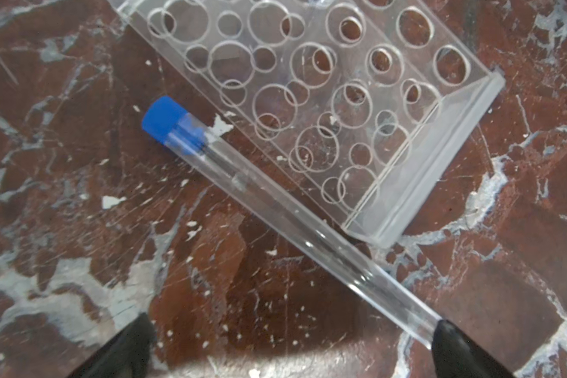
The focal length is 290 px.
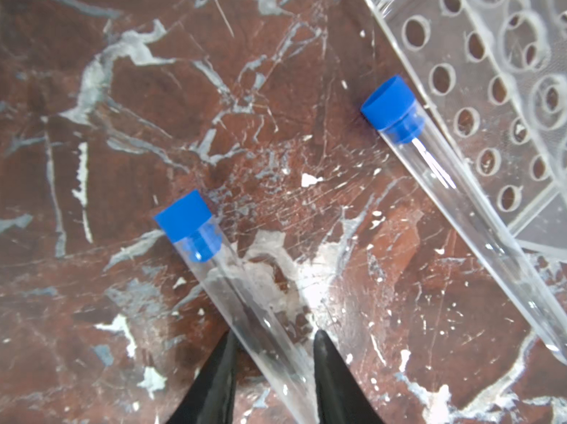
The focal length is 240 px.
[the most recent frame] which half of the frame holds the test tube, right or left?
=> right
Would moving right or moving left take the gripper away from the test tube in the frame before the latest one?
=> right
